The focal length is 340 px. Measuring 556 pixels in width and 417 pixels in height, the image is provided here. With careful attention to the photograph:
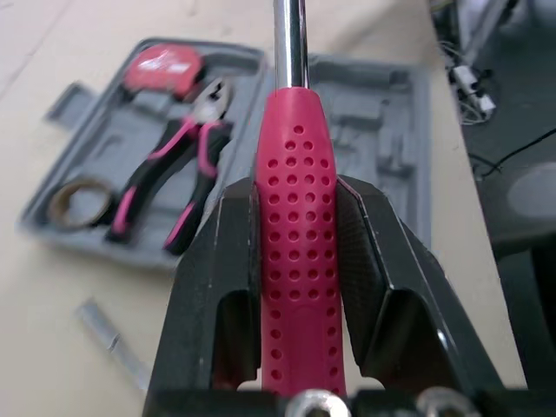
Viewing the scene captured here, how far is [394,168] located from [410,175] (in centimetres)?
1.1

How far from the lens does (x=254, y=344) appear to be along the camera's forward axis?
62 millimetres

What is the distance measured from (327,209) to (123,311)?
0.161 meters

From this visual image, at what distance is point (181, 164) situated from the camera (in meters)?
0.240

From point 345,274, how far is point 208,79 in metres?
0.259

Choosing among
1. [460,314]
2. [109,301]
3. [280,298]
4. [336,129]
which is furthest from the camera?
[336,129]

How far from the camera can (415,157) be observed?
23.1 centimetres

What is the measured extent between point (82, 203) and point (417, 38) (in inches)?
12.81

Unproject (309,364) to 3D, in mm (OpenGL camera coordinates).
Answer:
(8, -39, -82)

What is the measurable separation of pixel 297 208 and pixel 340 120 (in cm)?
18.4

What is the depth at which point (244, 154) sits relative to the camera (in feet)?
0.764

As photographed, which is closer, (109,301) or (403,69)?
(109,301)

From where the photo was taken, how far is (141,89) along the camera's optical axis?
27.2 centimetres

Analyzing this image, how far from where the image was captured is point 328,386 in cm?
8.2

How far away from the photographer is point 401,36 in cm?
33.0

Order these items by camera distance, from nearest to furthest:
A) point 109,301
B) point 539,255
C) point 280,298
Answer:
point 280,298 < point 109,301 < point 539,255

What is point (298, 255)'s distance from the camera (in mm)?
83

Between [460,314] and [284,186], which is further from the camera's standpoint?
[284,186]

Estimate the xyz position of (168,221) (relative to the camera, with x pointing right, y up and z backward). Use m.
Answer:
(-0.069, -0.010, -0.215)

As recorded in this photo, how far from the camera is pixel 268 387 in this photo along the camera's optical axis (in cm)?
8.3

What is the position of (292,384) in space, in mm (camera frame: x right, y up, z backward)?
(3, -43, -82)

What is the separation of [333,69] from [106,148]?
18.9 cm
